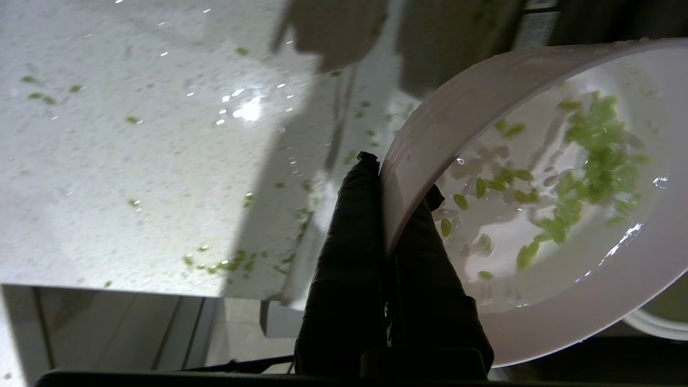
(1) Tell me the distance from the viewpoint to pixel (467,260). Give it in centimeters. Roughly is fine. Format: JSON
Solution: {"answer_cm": 18}
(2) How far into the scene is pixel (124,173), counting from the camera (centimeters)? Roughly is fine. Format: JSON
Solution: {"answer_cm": 29}
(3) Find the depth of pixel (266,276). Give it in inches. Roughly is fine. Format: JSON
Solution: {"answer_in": 14}
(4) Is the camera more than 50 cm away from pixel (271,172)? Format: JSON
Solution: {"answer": false}
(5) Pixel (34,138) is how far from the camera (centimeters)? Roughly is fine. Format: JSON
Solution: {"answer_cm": 27}
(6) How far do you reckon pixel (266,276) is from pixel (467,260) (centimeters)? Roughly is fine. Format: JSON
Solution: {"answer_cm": 24}
